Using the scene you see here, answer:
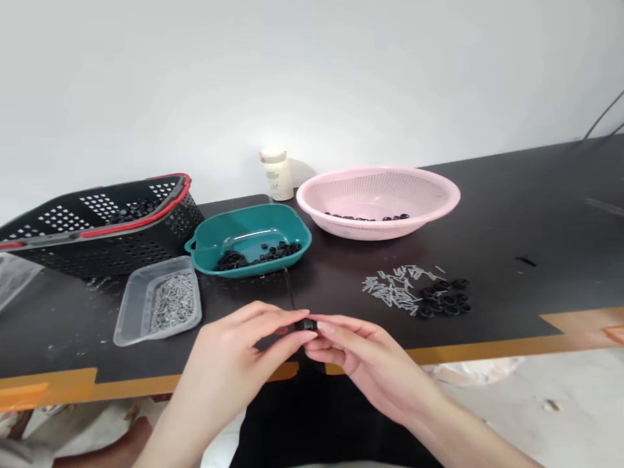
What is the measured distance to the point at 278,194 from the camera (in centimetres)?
58.8

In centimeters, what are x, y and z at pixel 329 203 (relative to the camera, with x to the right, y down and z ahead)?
(3.8, -9.9, 52.5)

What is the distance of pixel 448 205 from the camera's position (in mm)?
386

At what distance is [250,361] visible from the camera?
0.493 ft

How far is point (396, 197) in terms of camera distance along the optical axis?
491 mm

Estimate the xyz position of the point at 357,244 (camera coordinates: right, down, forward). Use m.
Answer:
(0.096, 0.031, 0.493)

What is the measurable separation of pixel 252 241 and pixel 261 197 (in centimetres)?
29.0

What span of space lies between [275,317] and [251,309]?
2.3 centimetres

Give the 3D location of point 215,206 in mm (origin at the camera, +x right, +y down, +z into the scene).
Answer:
(-356, -137, 708)

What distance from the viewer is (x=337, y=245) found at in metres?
0.492

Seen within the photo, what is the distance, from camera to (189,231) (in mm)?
397

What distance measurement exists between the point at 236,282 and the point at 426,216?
1.161ft

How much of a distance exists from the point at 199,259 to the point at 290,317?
22.3 cm

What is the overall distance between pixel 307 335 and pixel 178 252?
32.9cm

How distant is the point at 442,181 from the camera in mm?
457

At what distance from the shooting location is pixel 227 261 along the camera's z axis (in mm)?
388

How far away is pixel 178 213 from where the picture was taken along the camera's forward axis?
0.362 metres
